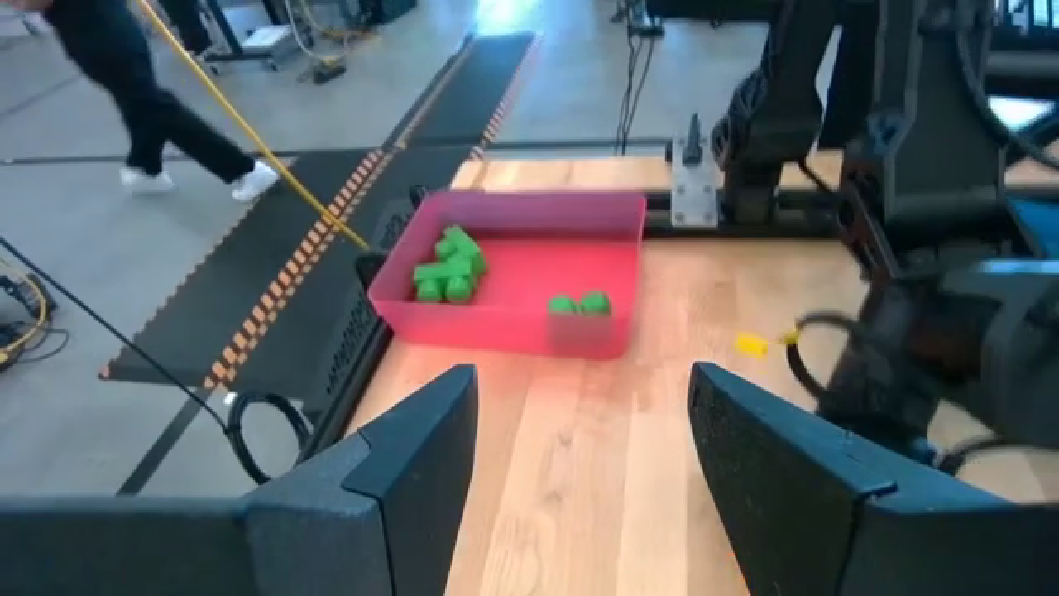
* **the pink tray width (real):** 10.3 inches
* **the pink tray distance to camera:** 19.0 inches
